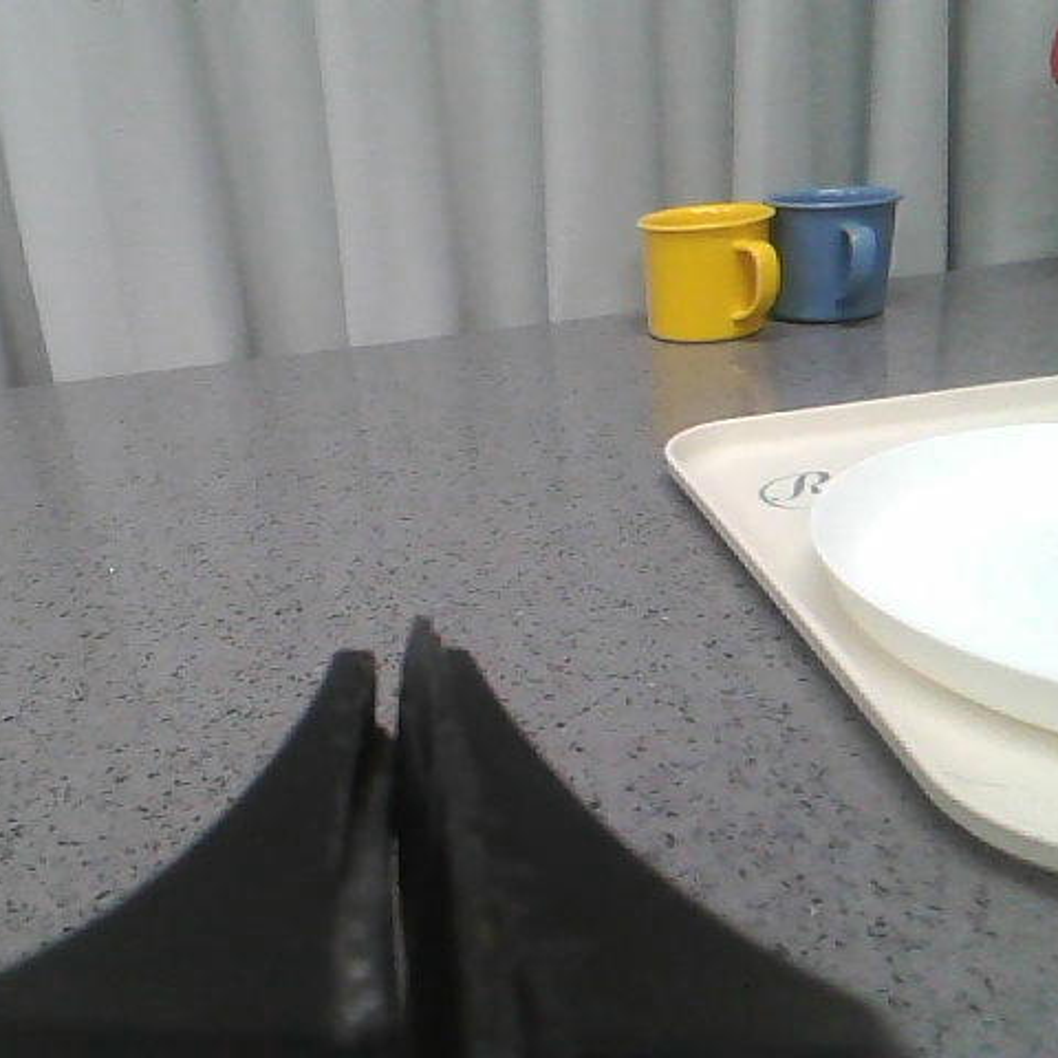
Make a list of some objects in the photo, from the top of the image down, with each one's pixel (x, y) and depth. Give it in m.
blue mug: [834, 245]; 0.610 m
yellow mug: [713, 274]; 0.608 m

